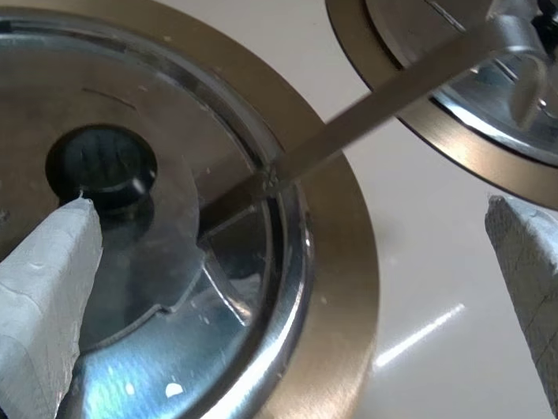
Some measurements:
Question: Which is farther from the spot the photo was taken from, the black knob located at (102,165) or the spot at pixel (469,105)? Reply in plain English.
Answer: The spot at pixel (469,105) is deeper.

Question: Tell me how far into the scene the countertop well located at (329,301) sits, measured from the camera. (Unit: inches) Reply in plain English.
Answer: 8.9 inches from the camera.

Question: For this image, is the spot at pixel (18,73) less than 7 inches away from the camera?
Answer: nope

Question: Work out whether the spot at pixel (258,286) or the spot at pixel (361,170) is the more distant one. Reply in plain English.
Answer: The more distant is the spot at pixel (361,170).

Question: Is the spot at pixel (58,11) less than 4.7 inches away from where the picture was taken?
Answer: nope

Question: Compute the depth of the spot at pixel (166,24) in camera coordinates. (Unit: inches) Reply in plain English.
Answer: About 11.6 inches.

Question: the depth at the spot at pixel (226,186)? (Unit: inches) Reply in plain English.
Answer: Around 9.6 inches.

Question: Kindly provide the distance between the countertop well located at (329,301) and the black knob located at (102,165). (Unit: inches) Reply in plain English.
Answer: It comes to 4.4 inches.

